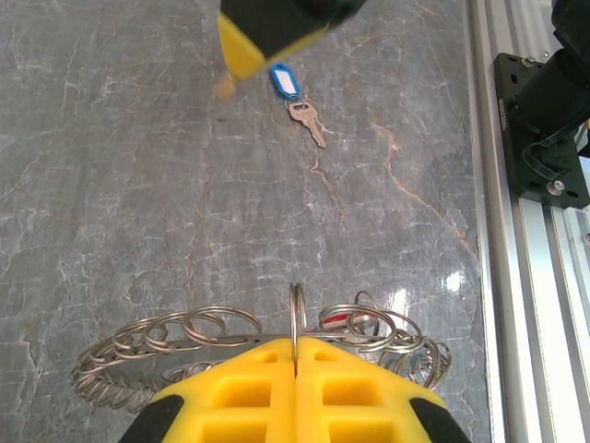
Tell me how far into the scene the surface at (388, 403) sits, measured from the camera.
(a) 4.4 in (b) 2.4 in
b
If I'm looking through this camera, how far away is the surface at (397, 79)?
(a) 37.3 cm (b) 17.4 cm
a
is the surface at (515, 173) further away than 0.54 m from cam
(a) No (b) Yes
a
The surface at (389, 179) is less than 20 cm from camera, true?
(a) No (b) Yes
a
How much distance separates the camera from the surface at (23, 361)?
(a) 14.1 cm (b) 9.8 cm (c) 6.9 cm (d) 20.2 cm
d
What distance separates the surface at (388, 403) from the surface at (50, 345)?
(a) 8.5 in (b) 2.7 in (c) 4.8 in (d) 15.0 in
a
